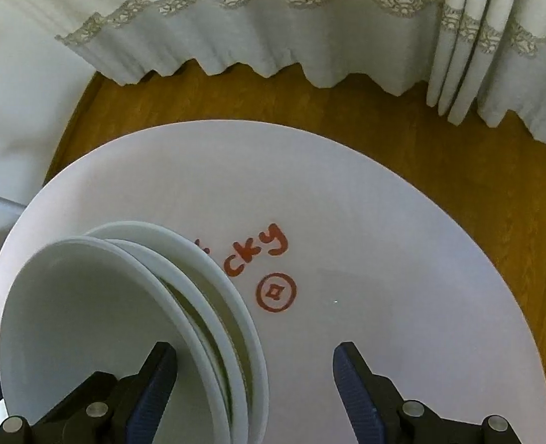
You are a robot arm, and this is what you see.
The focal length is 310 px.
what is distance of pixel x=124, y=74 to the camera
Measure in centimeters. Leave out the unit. 106.6
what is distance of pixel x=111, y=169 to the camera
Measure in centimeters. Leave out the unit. 20.6
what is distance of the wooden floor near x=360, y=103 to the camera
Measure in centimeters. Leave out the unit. 85.8
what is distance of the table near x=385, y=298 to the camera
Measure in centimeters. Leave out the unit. 14.2
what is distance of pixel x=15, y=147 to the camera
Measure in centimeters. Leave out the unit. 94.4
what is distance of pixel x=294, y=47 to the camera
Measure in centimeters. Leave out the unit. 80.7
